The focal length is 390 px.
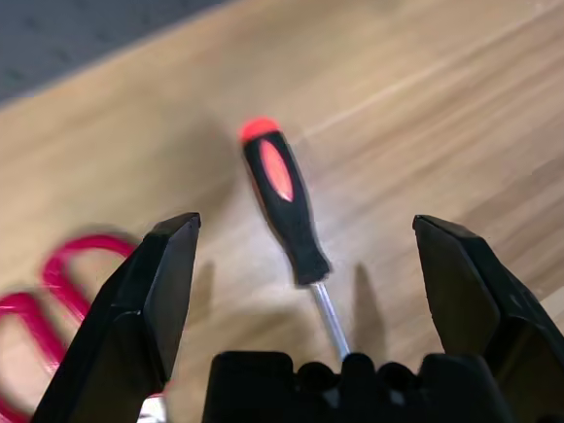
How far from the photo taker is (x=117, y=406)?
0.074m

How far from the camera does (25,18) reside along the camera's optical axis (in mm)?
165

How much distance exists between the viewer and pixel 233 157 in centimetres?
20.6

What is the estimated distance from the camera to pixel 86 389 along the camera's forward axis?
2.49 inches

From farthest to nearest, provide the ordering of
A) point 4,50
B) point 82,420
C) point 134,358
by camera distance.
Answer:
point 4,50
point 134,358
point 82,420

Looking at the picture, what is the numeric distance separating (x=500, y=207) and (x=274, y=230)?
0.119 metres

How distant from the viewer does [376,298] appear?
18.9cm

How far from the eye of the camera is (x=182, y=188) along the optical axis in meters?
0.202

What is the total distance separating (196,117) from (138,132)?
0.108 feet

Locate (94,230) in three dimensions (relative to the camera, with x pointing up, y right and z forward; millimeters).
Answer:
(-10, -97, 197)

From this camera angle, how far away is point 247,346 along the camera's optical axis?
18.4cm

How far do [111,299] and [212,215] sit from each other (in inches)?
4.68

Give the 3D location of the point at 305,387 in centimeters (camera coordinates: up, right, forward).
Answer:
(-2.8, 0.4, 6.1)

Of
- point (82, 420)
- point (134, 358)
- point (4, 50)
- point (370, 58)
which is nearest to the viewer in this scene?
point (82, 420)

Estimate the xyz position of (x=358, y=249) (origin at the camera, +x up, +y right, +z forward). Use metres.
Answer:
(-0.019, 0.038, 0.195)

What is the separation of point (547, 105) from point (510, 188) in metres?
0.057

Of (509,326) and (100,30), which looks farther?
(100,30)

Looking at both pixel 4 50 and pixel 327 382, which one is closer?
pixel 327 382

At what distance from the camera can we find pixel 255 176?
0.193 m

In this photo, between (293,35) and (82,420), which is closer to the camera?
(82,420)

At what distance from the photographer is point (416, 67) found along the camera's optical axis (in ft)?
0.718

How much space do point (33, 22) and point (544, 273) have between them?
0.270m

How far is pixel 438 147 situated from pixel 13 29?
0.212 meters
